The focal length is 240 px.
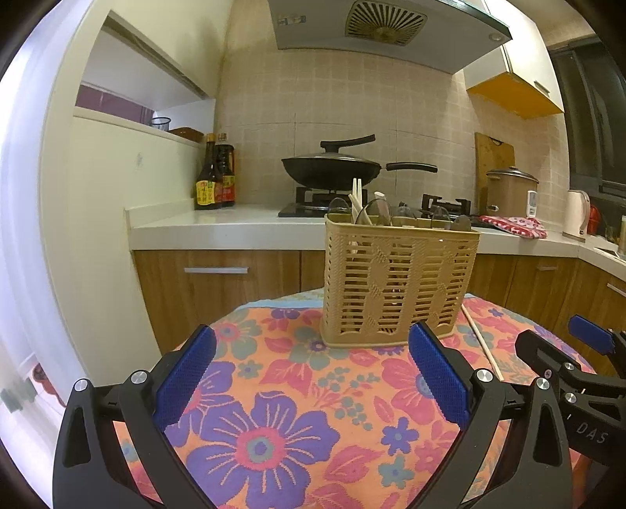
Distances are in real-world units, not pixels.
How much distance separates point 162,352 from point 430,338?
0.692 m

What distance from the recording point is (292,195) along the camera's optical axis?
0.994m

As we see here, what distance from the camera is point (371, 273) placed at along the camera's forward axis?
24.0 centimetres

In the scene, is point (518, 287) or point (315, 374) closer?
point (315, 374)

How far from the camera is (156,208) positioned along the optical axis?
1.734ft

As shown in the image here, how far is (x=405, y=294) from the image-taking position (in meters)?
0.249

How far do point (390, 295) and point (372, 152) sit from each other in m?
0.883

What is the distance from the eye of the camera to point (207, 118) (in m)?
0.849

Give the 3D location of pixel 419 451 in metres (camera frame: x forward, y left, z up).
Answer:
(0.130, -0.084, -0.152)

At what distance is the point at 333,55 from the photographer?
807 millimetres

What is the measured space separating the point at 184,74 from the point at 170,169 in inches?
14.33

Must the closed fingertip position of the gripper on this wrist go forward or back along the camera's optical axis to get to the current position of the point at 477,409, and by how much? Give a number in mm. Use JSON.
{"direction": "back", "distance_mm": 83}

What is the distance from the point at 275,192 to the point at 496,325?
91.9cm

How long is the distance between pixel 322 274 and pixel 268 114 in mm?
799

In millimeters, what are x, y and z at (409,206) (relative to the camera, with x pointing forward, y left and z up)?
(1021, -440, 244)

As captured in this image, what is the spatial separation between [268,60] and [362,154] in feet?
2.075

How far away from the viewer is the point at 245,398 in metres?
0.187

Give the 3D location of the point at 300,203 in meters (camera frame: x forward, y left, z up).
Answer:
(0.735, 0.040, 0.173)

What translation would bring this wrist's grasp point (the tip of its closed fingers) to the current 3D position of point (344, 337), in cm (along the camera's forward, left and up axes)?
(13.6, -3.6, -5.6)

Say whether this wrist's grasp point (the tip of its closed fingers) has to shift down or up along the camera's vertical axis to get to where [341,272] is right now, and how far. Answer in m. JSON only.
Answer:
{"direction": "up", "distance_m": 0.021}

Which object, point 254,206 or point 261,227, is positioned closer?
point 261,227

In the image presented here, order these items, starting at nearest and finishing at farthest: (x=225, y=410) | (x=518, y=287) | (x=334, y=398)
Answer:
1. (x=225, y=410)
2. (x=334, y=398)
3. (x=518, y=287)

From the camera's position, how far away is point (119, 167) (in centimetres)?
36.8

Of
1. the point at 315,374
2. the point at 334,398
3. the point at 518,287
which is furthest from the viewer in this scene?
the point at 518,287

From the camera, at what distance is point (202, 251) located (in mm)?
452

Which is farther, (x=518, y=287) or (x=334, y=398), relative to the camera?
(x=518, y=287)

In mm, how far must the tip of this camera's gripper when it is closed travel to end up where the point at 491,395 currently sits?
98
